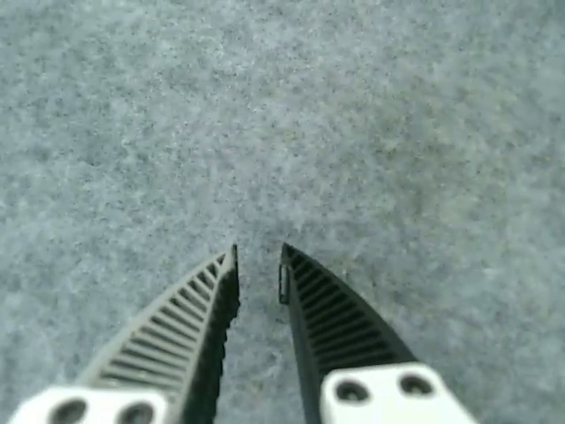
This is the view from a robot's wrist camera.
Compute the depth of the surface at (131, 124) in camera coordinates.
a) 14 centimetres
b) 30 centimetres
c) 21 centimetres
a)
Compute the depth of the surface at (130, 353) in camera coordinates.
a) 14 centimetres
b) 9 centimetres
c) 5 centimetres
b)
Compute the depth of the surface at (438, 335) in camera coordinates.
a) 15 centimetres
b) 7 centimetres
a)
Compute the depth of the surface at (524, 321) in camera coordinates.
a) 75 centimetres
b) 44 centimetres
c) 15 centimetres
d) 25 centimetres
c)
Compute the depth of the surface at (88, 230) in camera coordinates.
a) 9 centimetres
b) 14 centimetres
b)
Compute the depth of the surface at (537, 49) in camera coordinates.
a) 58 centimetres
b) 30 centimetres
c) 113 centimetres
d) 15 centimetres
d)
More than 7 centimetres between the camera and the surface at (115, 63)?
a) No
b) Yes
b)
Estimate the distance that separates the surface at (88, 230) and the surface at (130, 353).
a) 10 centimetres
b) 5 centimetres
c) 3 centimetres
d) 7 centimetres
d)
